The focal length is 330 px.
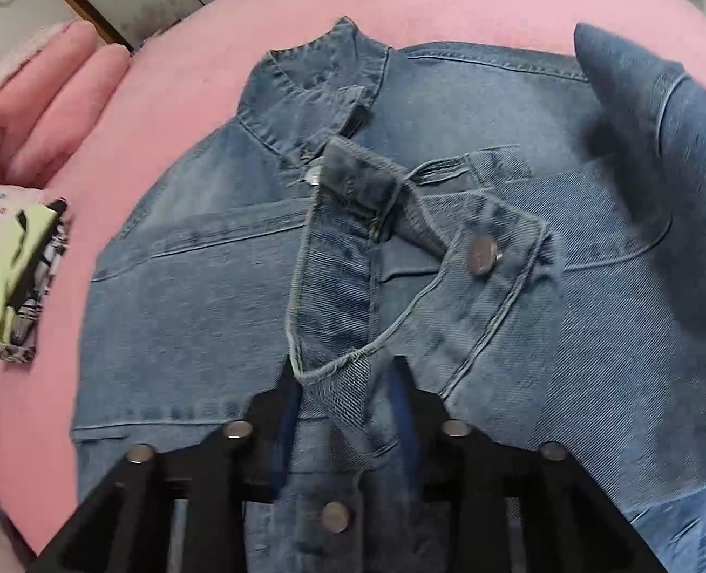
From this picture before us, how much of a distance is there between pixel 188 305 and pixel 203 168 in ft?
0.458

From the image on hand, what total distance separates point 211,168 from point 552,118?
0.932 ft

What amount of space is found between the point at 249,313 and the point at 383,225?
0.320 feet

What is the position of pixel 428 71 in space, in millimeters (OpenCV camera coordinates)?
(65, -179, 229)

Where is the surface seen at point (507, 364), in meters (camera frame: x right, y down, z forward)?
(0.071, 0.036, 0.137)

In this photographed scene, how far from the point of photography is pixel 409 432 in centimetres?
8.6

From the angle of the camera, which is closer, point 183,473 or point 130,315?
point 183,473

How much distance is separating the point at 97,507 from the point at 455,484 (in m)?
0.085

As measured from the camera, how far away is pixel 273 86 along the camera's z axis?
278 mm

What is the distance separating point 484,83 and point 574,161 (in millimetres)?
96

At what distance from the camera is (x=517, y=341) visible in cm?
13.9

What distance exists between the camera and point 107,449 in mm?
199

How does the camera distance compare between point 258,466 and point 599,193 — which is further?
point 599,193

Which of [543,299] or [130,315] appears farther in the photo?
[130,315]

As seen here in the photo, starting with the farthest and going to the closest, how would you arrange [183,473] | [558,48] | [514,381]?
1. [558,48]
2. [514,381]
3. [183,473]

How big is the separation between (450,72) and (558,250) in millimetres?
175

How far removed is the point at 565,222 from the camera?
0.151 meters

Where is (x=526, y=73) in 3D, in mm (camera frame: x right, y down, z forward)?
(141, -169, 196)

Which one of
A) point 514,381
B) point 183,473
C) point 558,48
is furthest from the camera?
point 558,48

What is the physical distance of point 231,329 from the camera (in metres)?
0.199

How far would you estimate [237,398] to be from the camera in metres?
0.180

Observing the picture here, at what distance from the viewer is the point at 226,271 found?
0.715 feet

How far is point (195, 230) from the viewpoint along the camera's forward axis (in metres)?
0.245
